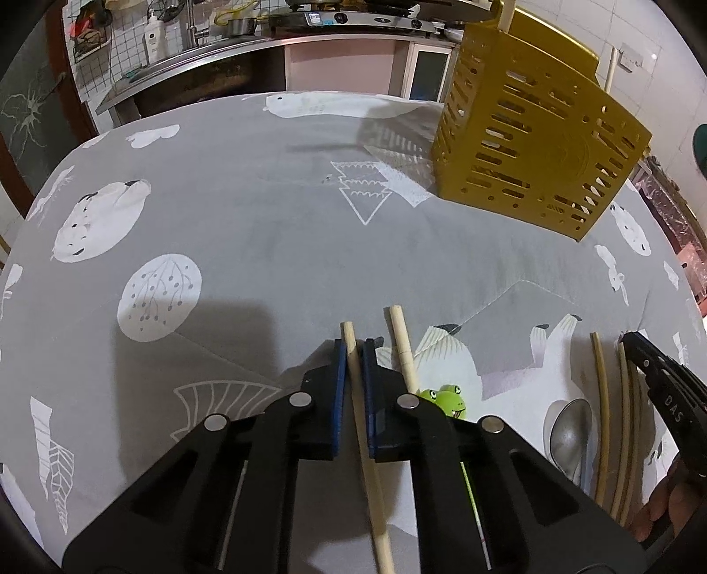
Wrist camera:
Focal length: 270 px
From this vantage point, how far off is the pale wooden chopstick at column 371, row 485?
3.6 inches

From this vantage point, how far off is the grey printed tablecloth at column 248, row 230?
6.1 inches

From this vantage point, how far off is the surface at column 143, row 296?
4.9 inches

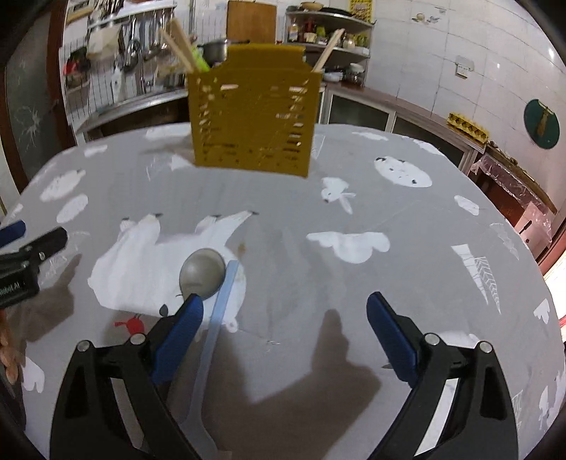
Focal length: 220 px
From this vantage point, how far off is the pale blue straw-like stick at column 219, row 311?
5.3 inches

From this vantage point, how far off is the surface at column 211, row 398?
3.7 inches

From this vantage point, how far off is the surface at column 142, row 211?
7.9 inches

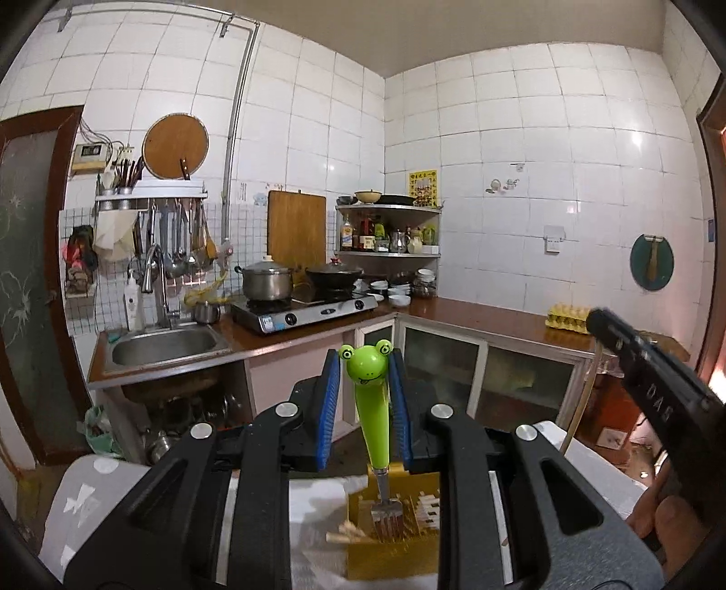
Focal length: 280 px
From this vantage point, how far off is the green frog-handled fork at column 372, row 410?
4.6 inches

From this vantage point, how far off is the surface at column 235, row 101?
48.4 inches

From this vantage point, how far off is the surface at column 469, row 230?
71.5 inches

